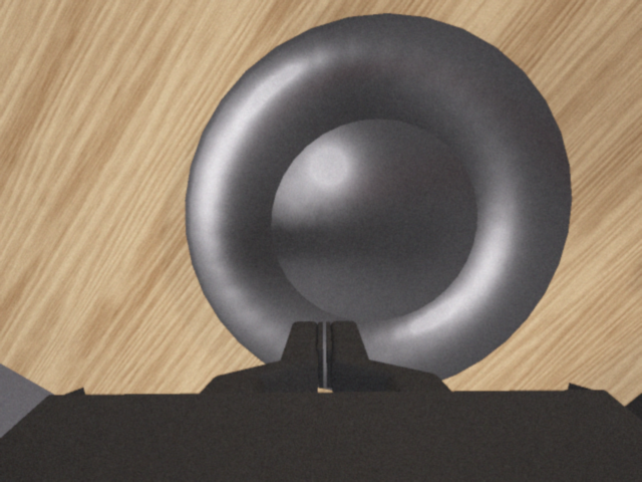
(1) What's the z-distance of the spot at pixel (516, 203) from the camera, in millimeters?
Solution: 171
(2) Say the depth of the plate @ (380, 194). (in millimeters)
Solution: 176
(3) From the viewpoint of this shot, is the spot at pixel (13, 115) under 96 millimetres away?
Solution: nope
